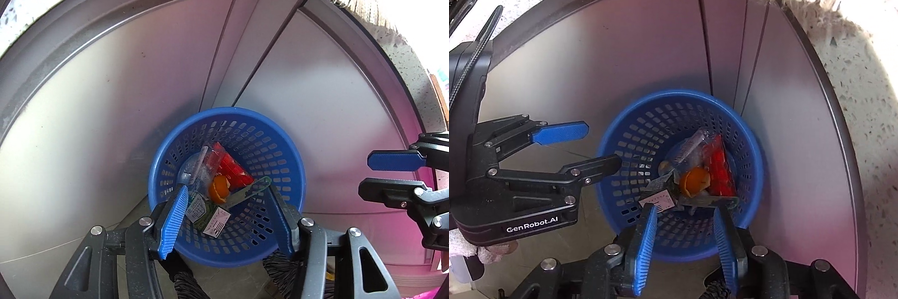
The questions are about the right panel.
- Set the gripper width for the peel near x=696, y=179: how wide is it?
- It measures about 5.1 cm.
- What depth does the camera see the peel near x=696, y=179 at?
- I'd say 45.9 cm.
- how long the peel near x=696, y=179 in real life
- close to 7.3 cm
